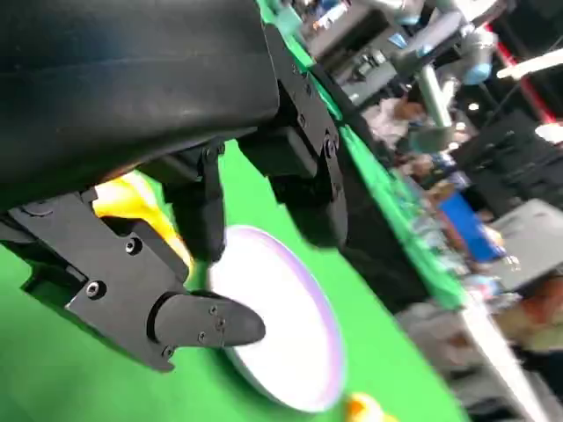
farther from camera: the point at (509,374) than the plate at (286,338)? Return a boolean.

True

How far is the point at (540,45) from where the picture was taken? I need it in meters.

4.223 meters.

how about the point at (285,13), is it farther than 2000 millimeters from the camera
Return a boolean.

False

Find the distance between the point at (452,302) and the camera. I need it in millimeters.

1091 millimeters.

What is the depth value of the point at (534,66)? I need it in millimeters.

4272 millimeters.

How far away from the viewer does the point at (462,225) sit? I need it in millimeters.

1158 millimeters.

